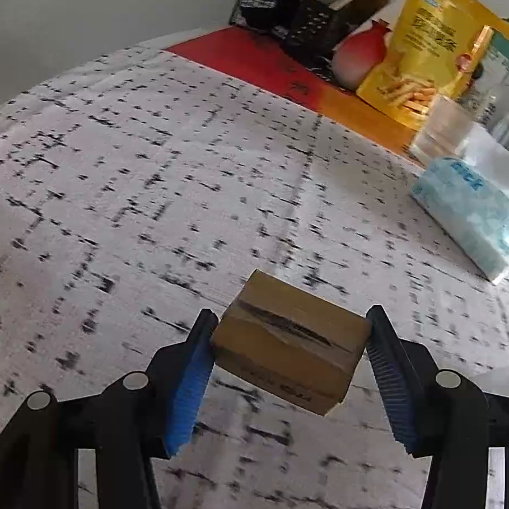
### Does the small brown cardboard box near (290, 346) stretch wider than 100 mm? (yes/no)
no

